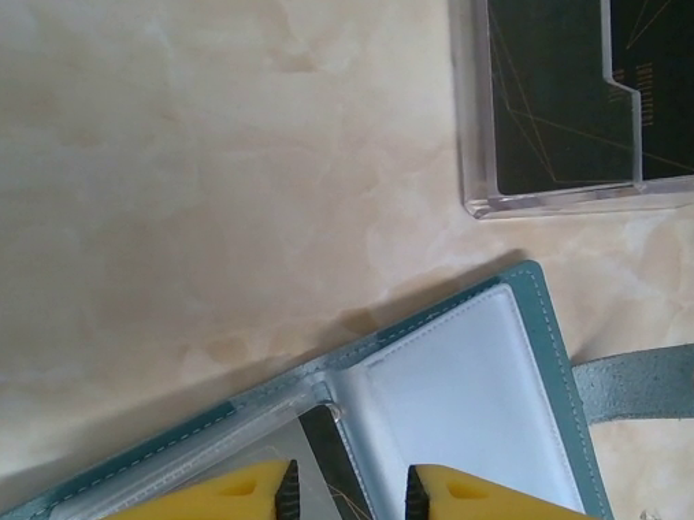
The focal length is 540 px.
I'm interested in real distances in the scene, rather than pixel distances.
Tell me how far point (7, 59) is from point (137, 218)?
42mm

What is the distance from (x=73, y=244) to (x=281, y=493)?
3.09 inches

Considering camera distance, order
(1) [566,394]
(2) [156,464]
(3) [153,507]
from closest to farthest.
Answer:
1. (3) [153,507]
2. (2) [156,464]
3. (1) [566,394]

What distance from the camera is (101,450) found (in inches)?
4.89

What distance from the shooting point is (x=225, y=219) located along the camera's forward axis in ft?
0.444

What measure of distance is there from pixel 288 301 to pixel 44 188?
0.062 meters

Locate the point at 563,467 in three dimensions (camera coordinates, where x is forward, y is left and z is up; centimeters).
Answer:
(16.5, -6.8, -6.5)

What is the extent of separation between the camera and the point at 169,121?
0.428 feet

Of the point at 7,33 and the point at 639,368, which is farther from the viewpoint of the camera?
the point at 639,368

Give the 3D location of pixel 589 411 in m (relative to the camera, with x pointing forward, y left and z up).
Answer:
(0.174, -0.080, -0.050)

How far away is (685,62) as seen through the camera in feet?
0.388

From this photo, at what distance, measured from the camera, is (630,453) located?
0.624ft

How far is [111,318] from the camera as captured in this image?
0.125m

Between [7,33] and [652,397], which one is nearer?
[7,33]

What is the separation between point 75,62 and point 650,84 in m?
0.130

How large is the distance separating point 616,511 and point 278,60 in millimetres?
189

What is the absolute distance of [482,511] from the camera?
0.070 meters

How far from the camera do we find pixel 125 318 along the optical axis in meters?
0.126

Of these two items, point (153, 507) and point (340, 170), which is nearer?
point (153, 507)

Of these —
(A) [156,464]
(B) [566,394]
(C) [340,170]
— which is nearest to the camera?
(A) [156,464]

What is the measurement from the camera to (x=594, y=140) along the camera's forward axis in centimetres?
13.4

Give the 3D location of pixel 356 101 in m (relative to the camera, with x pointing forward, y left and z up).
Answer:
(0.149, -0.003, 0.043)

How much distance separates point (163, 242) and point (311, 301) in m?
0.040
